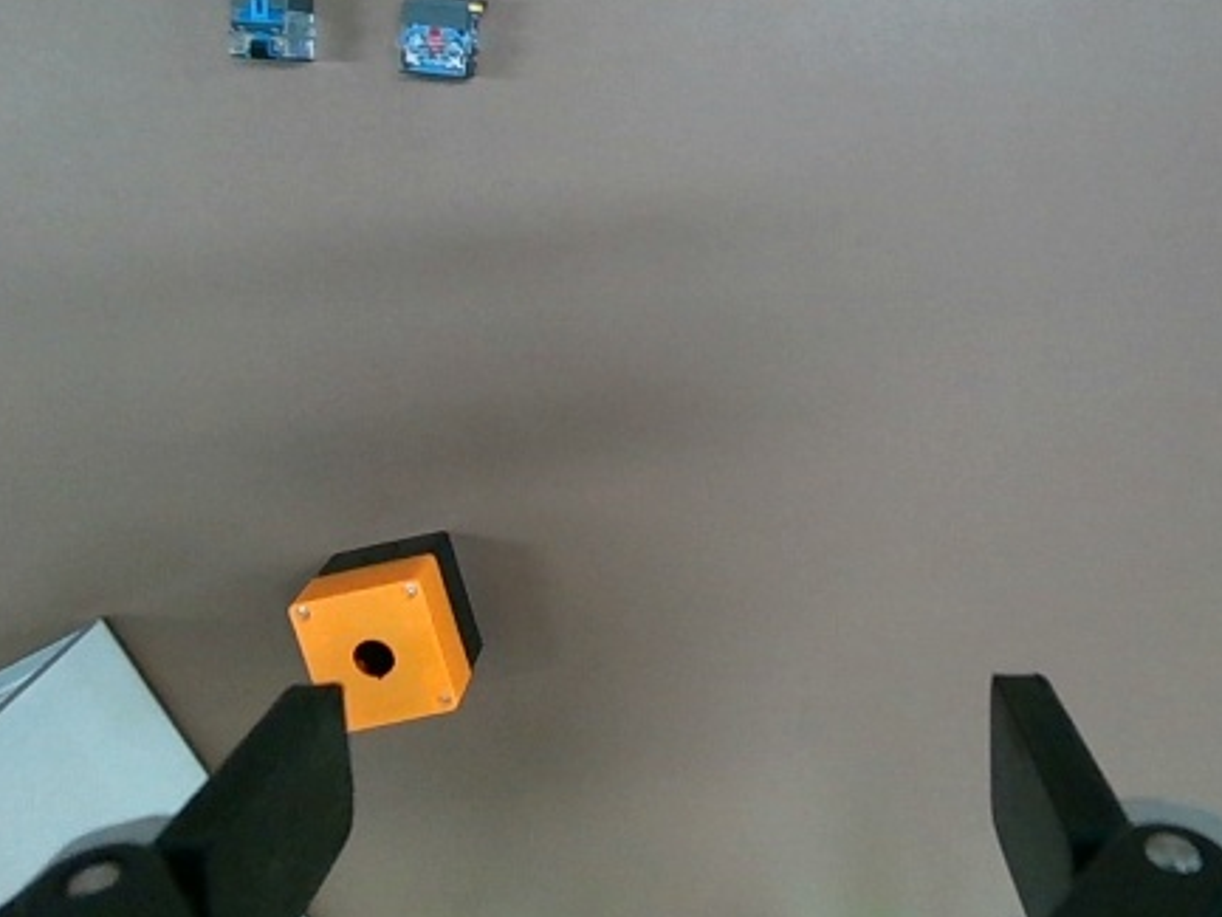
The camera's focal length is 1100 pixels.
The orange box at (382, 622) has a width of 0.091 m.
